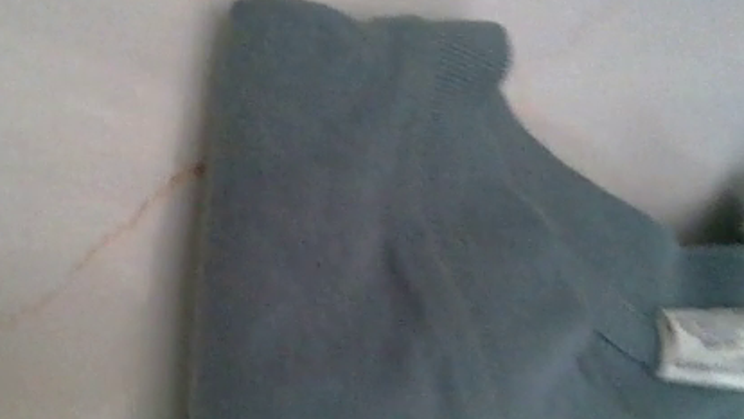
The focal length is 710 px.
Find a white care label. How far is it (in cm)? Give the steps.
Position in the image: (717, 347)
Opposite edges: (715, 308), (715, 387)
Size in pixels = 387 - 308 = 79 px
Actual size ≈ 1.9 cm
Depth = focal length × actual size / size in pixels = 710 × 1.9 / 79 = 17.1 cm
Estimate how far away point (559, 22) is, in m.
0.17
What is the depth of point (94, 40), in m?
0.11
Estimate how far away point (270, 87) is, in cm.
11.8
